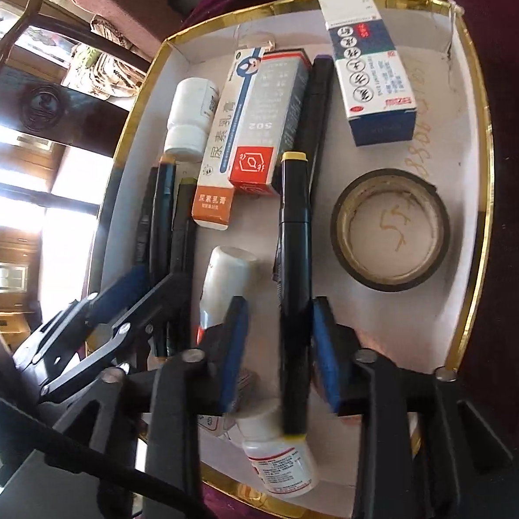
Q: Let me check the distance from the yellow-capped black marker at pixel (294, 257) to the tape roll at pixel (392, 231). Answer in a sentence.
A: The segment joining the yellow-capped black marker at pixel (294, 257) and the tape roll at pixel (392, 231) has a length of 0.052 m.
Q: The yellow-capped black marker at pixel (294, 257) — how wide is it in reality? Answer in a sentence.
A: The yellow-capped black marker at pixel (294, 257) is approximately 0.014 m in width.
Q: What's the length of the vector from the blue-and-white box at pixel (368, 69) to the tray at pixel (473, 126)? Answer in a sentence.
A: The distance separating the blue-and-white box at pixel (368, 69) and the tray at pixel (473, 126) is roughly 0.058 m.
